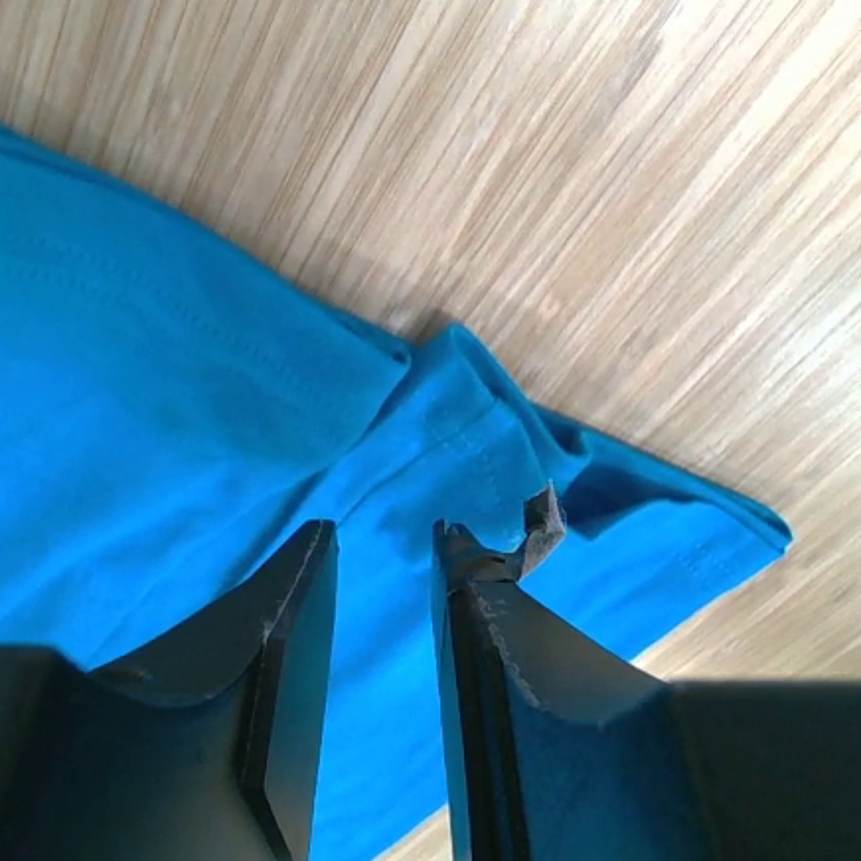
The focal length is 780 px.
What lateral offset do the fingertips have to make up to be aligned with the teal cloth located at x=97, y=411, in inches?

2.5 inches left

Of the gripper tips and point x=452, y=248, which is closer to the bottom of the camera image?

The gripper tips

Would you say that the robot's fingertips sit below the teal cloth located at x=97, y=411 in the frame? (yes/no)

Yes

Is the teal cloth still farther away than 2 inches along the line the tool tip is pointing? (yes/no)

No

